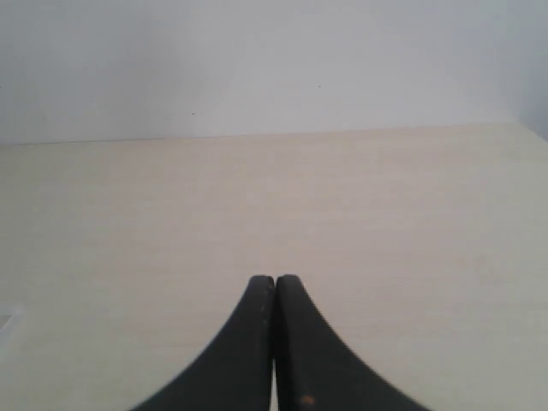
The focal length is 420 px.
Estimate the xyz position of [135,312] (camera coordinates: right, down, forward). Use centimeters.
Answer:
(-12.1, 11.0, 37.5)

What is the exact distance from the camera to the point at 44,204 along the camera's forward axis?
541 mm

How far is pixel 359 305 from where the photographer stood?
0.372 m

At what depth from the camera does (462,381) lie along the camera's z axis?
0.306m

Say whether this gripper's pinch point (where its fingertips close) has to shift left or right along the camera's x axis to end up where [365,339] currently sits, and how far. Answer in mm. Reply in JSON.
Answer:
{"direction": "right", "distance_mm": 75}

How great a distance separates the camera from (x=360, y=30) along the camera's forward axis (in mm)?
632

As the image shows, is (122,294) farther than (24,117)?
No

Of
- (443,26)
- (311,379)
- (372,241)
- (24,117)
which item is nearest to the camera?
(311,379)

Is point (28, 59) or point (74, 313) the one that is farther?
point (28, 59)

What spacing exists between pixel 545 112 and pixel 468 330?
518 millimetres

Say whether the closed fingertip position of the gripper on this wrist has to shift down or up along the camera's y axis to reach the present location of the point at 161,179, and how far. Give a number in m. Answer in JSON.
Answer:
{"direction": "up", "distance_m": 0.045}

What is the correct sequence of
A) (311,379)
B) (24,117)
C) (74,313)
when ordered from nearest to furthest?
(311,379)
(74,313)
(24,117)

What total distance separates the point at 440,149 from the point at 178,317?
46.4cm

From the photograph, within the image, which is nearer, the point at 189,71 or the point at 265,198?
the point at 265,198

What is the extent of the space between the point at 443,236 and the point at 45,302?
15.69 inches

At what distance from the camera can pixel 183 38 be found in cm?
63.9

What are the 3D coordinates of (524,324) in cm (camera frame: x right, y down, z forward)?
(20.6, 11.1, 34.8)

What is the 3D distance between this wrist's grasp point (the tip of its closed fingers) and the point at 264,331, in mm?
34

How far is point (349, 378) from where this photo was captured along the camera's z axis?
0.229ft

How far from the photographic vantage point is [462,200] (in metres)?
0.513

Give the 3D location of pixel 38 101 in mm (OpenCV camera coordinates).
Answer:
(-380, -142, 689)

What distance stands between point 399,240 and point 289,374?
397mm

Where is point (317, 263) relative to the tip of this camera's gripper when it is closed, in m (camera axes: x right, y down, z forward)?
(0.045, 0.043, 0.302)

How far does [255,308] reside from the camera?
95 mm

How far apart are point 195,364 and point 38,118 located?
0.748m

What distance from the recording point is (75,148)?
0.691 metres

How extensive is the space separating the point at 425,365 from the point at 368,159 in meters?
0.350
